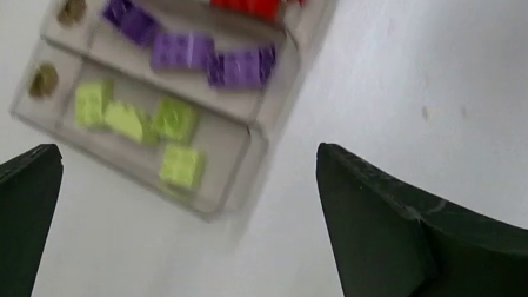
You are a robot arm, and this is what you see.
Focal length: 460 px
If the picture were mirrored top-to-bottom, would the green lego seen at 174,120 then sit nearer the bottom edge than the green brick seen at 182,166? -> Yes
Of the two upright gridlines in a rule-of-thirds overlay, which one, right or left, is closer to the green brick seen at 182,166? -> Left
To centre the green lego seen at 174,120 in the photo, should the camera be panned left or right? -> Left
